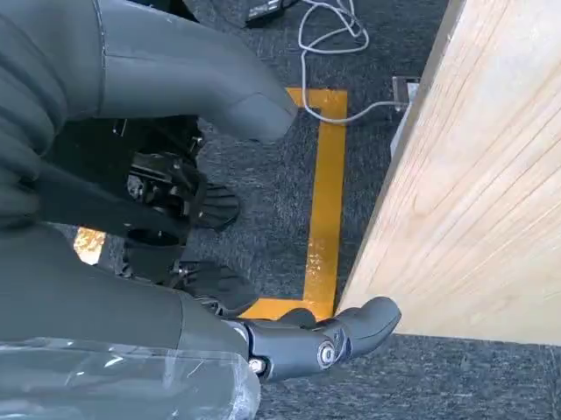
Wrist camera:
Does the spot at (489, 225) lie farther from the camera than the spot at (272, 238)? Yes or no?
No
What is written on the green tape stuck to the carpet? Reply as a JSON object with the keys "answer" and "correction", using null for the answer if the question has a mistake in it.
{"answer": null, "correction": "The tape on the carpet is yellow-orange, not green, and no writing can be seen on it."}
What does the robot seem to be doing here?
It seems to be holding its open hand by the edge of a wooden surface, but nothing is being gripped yet.
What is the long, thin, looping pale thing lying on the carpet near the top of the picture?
A cable
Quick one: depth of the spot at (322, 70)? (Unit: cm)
104.3cm
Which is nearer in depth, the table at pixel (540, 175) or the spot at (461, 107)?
The spot at (461, 107)
